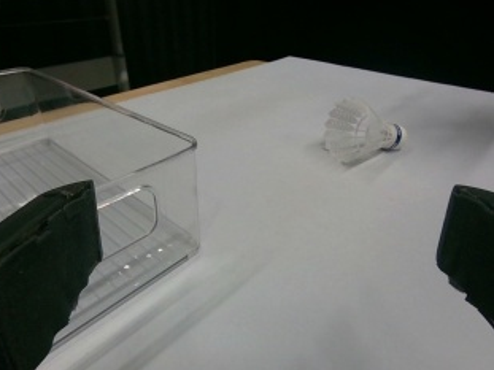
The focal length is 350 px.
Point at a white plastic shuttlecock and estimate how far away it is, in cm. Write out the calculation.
Position in the image: (359, 134)
Edges: (343, 163), (374, 115)
Size in the image = √((374 - 343)² + (163 - 115)²) = 57 px
Actual size ≈ 5.3 cm
Depth = focal length · actual size / size in the image = 350 · 5.3 / 57 = 32.5 cm
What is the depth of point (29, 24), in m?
1.469
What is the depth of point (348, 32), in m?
0.935
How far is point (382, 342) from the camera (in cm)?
17.5
